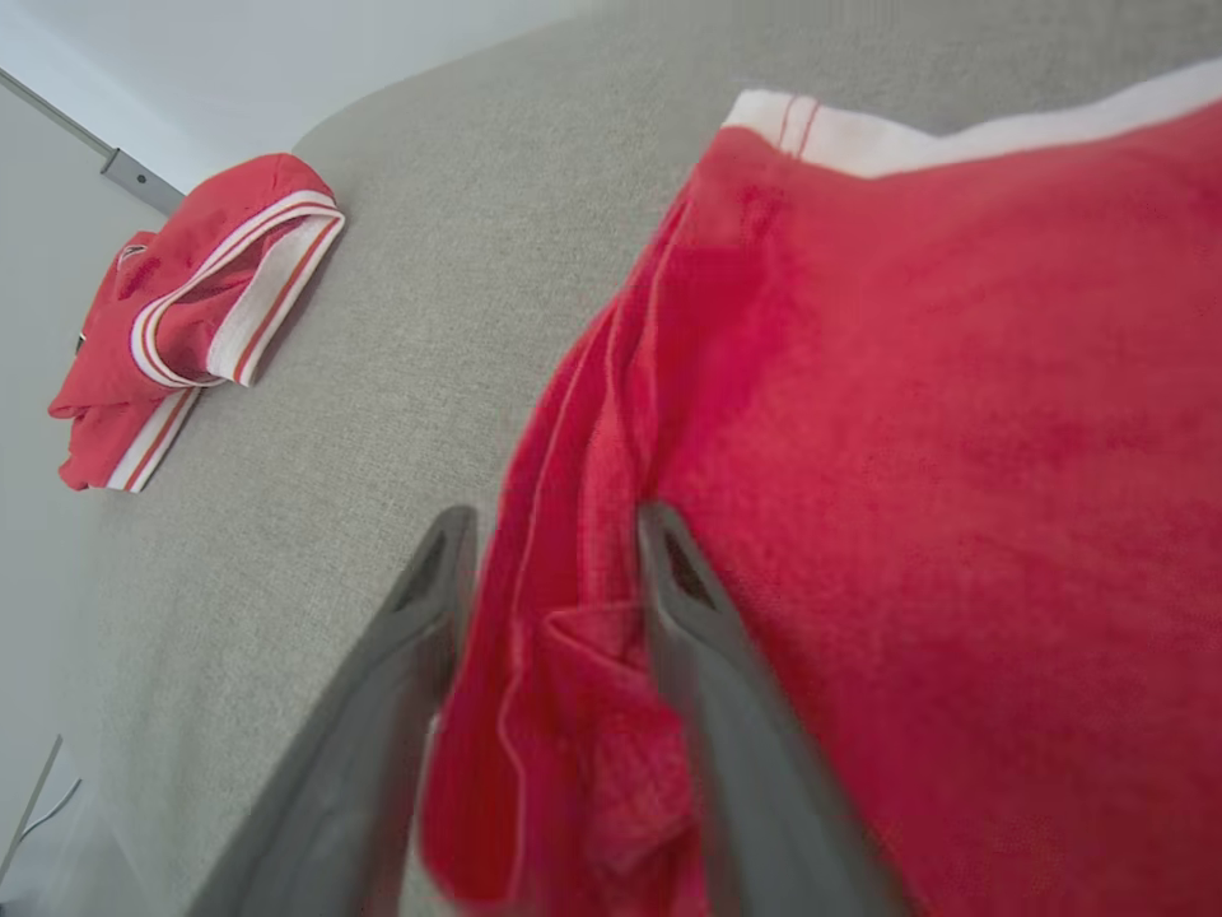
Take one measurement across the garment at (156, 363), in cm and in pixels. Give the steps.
True span: about 22.4 cm
Edges: (84, 488), (279, 154)
Apparent span = sqrt((279 - 84)^2 + (488 - 154)^2) = 387 px
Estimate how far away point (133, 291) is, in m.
0.344
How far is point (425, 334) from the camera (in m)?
0.241
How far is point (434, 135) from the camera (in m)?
0.313
